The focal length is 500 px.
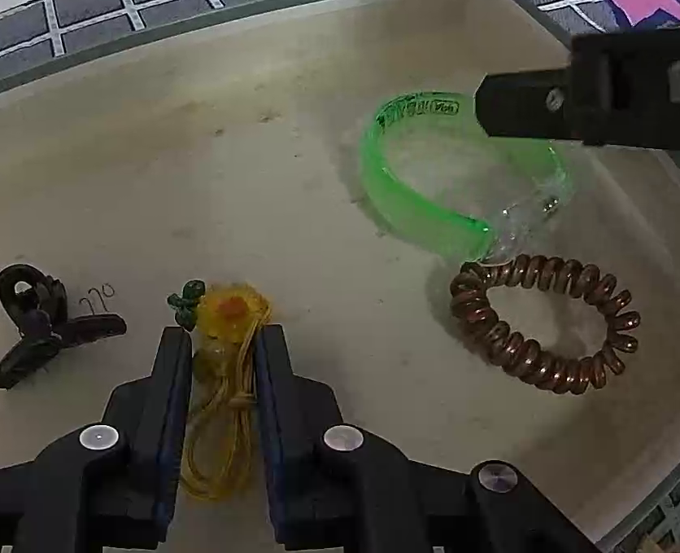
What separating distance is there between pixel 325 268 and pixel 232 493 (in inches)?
2.82

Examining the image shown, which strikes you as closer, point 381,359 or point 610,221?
point 381,359

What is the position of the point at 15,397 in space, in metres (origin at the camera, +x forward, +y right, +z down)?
(0.121, -0.091, 0.038)

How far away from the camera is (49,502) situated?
0.189 ft

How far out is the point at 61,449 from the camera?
0.07 meters

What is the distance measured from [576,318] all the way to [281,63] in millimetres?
149

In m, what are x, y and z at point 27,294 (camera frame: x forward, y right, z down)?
(0.121, -0.086, 0.007)

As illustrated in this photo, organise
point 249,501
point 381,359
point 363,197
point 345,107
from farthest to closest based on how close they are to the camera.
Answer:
point 345,107 > point 363,197 > point 381,359 > point 249,501

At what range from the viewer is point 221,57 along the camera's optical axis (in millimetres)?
179

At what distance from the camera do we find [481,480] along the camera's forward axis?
76mm

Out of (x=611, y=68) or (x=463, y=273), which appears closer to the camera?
(x=611, y=68)

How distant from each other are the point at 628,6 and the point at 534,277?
27.5 cm

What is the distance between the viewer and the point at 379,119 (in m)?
0.17

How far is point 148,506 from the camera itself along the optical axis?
67mm

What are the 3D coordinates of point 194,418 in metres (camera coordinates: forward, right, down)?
(0.121, -0.036, 0.037)

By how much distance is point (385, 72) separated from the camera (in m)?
0.20

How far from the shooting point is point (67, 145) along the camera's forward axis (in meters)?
0.17

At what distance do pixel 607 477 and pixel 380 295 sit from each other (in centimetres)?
9.5

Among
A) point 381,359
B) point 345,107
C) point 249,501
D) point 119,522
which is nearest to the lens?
point 119,522

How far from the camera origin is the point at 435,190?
174mm

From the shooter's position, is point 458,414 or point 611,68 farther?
point 458,414

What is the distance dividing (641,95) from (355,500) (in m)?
0.08

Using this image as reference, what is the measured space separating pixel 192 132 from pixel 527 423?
15.2cm
